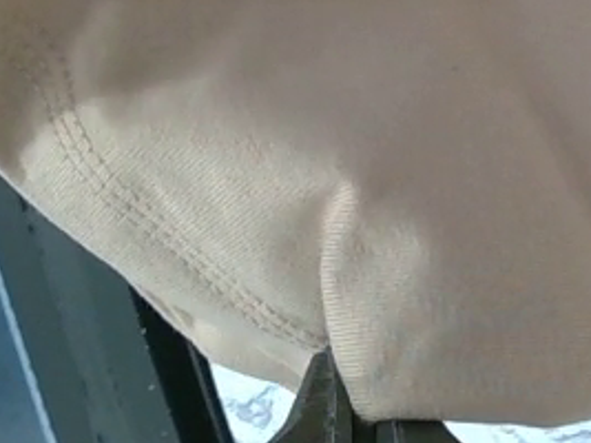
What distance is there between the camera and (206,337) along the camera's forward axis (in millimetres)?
151

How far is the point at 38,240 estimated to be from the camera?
415 millimetres

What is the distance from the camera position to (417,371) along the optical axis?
0.118 m

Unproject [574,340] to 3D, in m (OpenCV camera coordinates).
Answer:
(0.041, 0.017, 0.123)

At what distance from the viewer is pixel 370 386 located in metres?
0.119

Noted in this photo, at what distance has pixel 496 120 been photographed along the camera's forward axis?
0.429 feet

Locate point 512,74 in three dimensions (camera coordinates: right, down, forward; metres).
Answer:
(0.035, -0.023, 0.137)

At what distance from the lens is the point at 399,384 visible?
0.118 meters

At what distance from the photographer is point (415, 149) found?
12.4 cm

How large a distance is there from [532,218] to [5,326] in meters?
0.395

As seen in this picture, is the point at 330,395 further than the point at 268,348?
No

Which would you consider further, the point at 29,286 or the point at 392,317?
the point at 29,286

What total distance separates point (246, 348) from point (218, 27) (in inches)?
2.09

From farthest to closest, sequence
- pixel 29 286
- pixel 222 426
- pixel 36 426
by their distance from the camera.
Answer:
pixel 36 426, pixel 29 286, pixel 222 426

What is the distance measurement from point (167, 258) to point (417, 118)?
45mm

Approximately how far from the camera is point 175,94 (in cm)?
13.1

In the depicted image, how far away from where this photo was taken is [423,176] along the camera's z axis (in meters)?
0.123

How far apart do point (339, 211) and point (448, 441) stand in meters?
0.036

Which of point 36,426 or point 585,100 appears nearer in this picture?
point 585,100

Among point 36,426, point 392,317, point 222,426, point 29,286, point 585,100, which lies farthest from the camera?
point 36,426

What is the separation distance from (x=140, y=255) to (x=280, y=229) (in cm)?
2.7

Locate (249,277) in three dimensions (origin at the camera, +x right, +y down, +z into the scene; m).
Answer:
(-0.007, 0.009, 0.133)

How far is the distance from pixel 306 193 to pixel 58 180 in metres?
0.043
